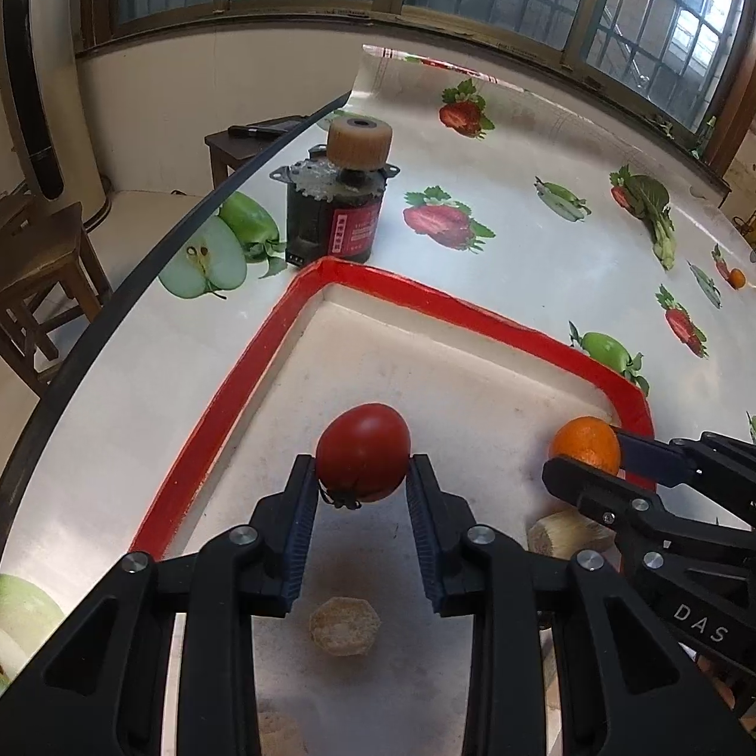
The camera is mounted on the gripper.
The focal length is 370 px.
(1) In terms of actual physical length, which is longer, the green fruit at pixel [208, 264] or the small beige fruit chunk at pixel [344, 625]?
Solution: The green fruit.
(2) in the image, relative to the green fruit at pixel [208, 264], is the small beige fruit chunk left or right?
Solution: Right.
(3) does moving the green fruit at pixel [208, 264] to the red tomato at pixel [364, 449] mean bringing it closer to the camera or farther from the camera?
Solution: Closer.
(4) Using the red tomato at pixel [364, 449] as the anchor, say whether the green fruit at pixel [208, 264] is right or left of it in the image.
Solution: Left.
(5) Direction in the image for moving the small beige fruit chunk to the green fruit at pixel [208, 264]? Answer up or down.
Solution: Up.
